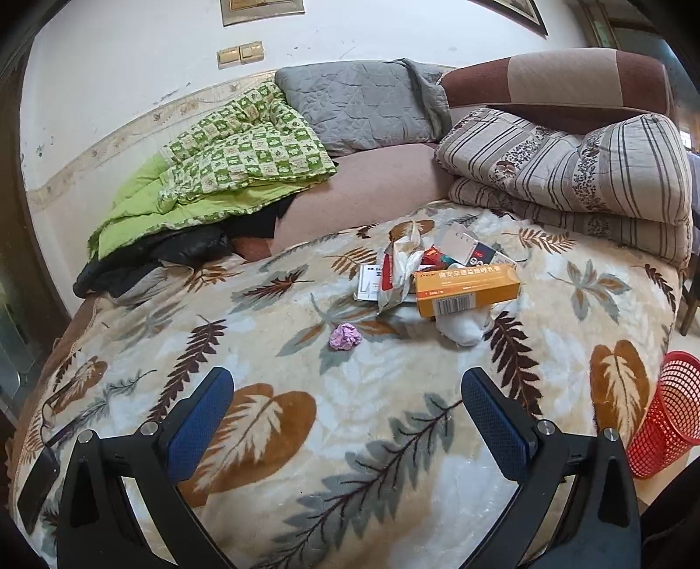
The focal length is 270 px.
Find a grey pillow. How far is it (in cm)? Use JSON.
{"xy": [363, 110], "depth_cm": 74.4}
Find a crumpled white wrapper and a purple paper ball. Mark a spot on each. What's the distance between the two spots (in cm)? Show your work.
Crumpled white wrapper: pixel (400, 272), depth ≈ 31.3 cm
Purple paper ball: pixel (346, 337), depth ≈ 28.7 cm
Difference in the image plane ≈ 9.7 cm
Depth difference = 31.3 − 28.7 = 2.6 cm
Total distance = √(difference in the image plane² + depth difference²) = √(9.7² + 2.6²) = 10.0 cm
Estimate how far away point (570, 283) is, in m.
0.300
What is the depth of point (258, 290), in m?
0.473
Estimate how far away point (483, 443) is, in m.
0.160
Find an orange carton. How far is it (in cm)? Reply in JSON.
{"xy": [466, 289], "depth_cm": 23.7}
